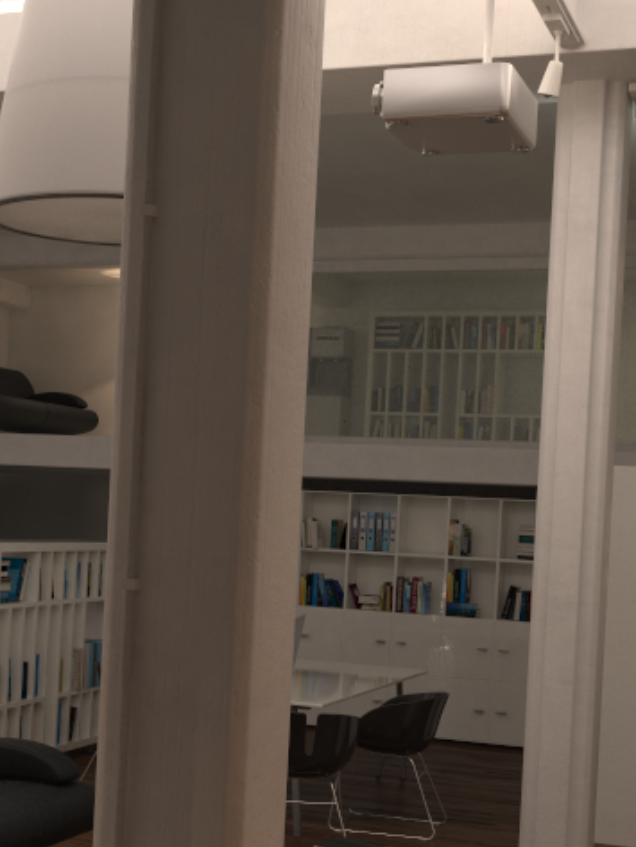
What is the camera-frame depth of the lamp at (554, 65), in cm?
873.1
